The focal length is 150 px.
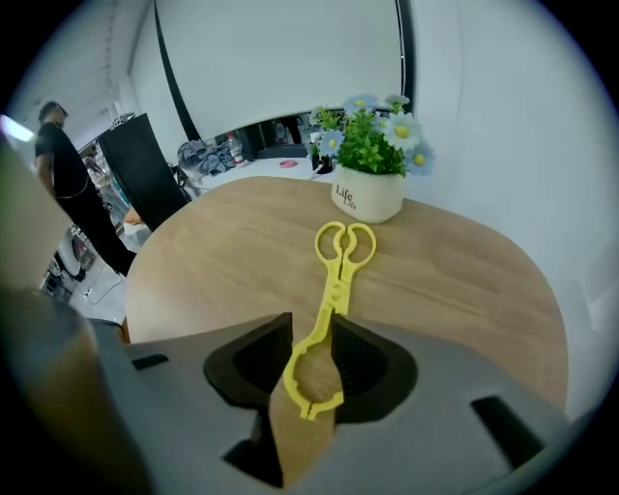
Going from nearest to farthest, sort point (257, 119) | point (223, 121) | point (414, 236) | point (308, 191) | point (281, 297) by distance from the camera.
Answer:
point (281, 297) → point (414, 236) → point (308, 191) → point (257, 119) → point (223, 121)

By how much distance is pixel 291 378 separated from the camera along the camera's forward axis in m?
0.098

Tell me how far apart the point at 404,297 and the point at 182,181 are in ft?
5.808

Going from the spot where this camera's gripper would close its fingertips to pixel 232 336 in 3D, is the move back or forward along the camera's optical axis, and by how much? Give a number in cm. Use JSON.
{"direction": "back", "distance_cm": 4.7}

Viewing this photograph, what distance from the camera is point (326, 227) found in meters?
0.224

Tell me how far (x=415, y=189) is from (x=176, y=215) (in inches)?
29.08

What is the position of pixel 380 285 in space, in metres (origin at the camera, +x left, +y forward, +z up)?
(-0.080, 0.153, -0.048)

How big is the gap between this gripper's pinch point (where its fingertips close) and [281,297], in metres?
0.060

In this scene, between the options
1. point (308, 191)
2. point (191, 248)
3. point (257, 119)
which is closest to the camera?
point (191, 248)

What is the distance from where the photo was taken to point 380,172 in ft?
0.563

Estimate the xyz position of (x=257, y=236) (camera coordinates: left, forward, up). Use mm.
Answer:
(89, 239, 12)

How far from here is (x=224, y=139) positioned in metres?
0.893

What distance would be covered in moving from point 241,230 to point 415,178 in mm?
451

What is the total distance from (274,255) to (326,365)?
0.149 m

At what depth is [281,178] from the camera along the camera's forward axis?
0.402 meters

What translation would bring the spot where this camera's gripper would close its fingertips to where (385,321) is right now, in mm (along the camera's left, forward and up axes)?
(-82, 19, -24)

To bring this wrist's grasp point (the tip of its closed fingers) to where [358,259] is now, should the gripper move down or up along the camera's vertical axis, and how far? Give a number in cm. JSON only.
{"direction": "up", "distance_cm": 3.3}

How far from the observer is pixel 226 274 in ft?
0.628

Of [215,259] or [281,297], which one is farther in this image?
[215,259]

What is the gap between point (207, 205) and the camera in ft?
1.206

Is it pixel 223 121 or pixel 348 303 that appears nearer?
pixel 348 303

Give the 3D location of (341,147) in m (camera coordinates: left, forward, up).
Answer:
(-0.037, 0.150, 0.113)

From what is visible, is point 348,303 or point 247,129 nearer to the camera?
point 348,303

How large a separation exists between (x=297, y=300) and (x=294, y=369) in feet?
0.230

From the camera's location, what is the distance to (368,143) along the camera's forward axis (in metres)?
0.137

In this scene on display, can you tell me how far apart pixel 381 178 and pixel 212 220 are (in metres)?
0.349

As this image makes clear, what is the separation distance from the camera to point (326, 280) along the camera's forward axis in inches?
6.58
